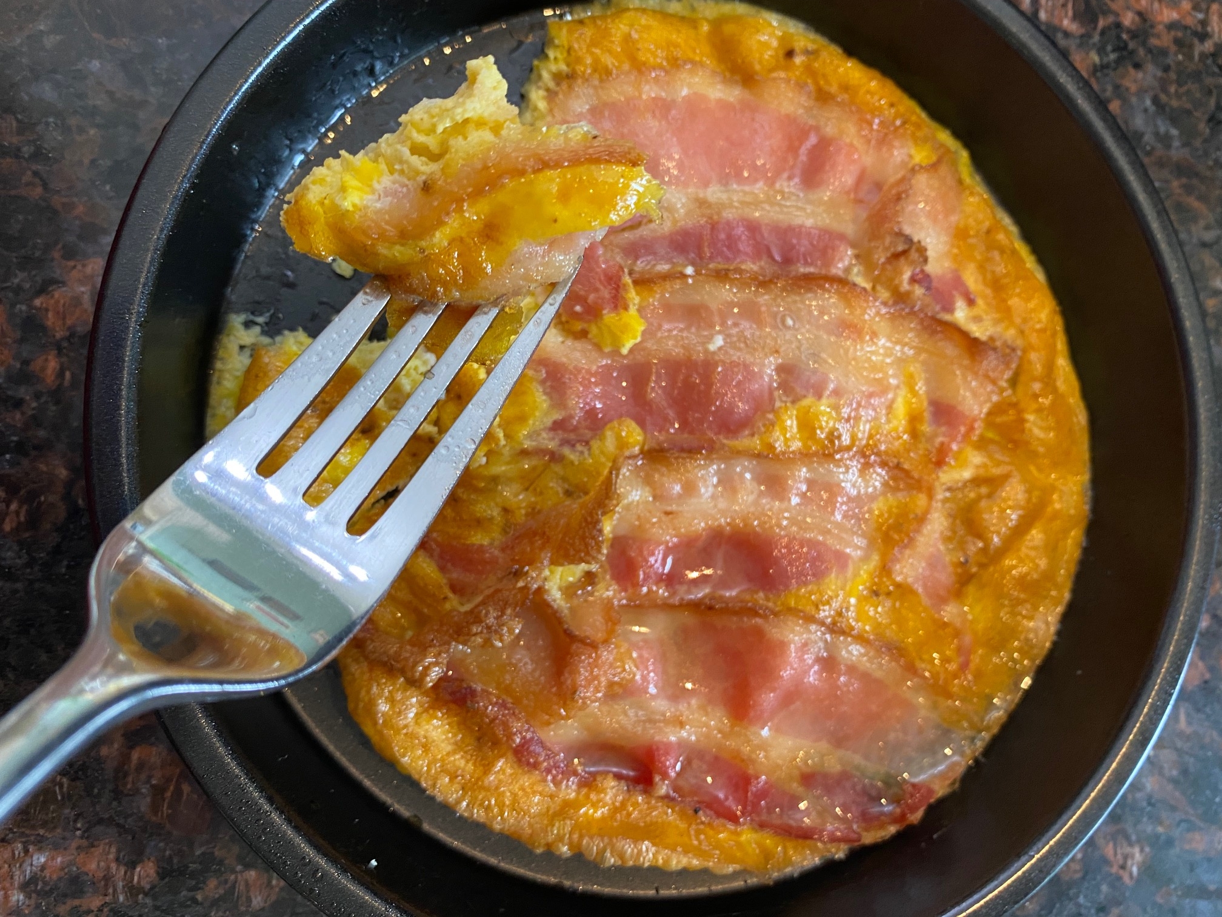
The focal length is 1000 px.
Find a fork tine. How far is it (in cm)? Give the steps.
Pixel: (459, 444)
Edge pixels: (380, 554), (578, 263)
Size in the image = sqrt((578 - 380)**2 + (554 - 263)**2) = 352 px
Physical size ~ 4.2 cm
Distance = focal length * physical size / size in the image = 1000 * 4.2 / 352 = 11.9 cm
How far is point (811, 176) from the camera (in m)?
0.162
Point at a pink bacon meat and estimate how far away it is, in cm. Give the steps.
Pixel: (767, 363)
Edge pixels: (536, 370), (1008, 359)
Size in the image = sqrt((1008 - 536)**2 + (370 - 359)**2) = 472 px
Physical size ~ 7.3 cm
Distance = focal length * physical size / size in the image = 1000 * 7.3 / 472 = 15.5 cm
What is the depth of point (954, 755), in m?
0.156
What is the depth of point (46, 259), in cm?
16.0
